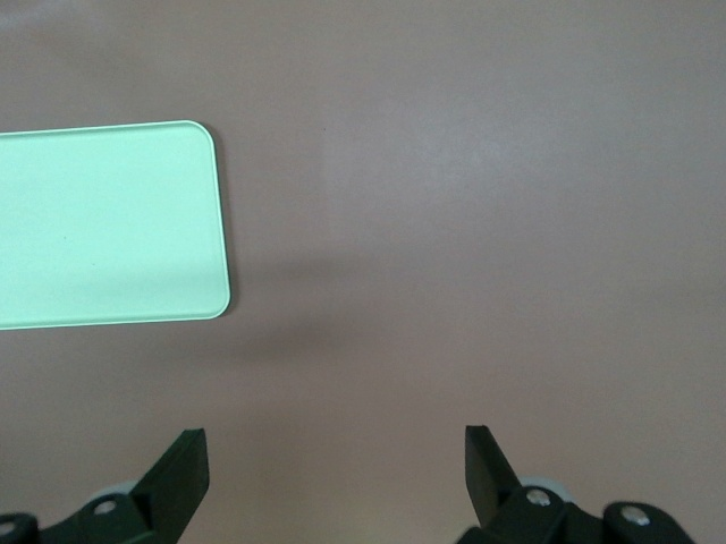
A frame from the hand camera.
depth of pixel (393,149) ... 57.2 cm
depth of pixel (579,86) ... 55.2 cm
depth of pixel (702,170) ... 56.3 cm
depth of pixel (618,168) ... 56.6 cm
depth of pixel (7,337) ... 63.0 cm
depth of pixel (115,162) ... 58.2 cm
